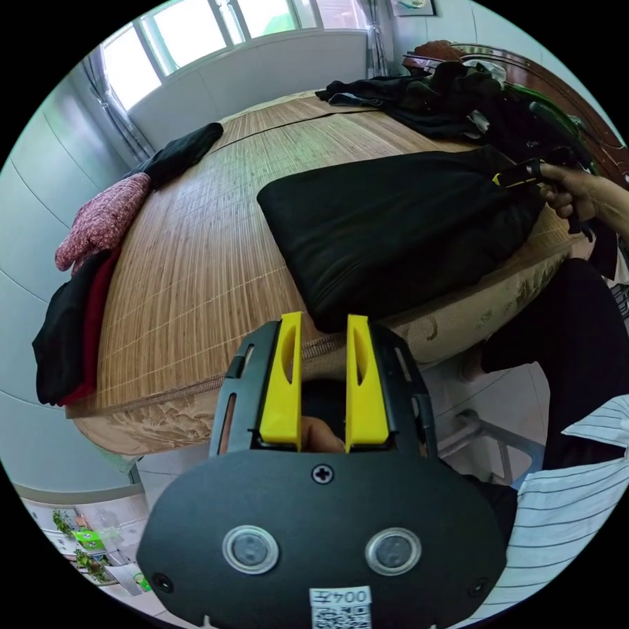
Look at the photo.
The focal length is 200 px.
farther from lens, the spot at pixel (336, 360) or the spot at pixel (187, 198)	spot at pixel (187, 198)
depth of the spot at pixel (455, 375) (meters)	1.16
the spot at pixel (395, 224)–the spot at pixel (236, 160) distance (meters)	0.96
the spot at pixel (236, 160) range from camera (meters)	0.81
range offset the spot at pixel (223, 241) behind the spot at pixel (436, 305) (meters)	0.19
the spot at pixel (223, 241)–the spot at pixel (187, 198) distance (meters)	0.53
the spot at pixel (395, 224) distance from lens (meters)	0.35
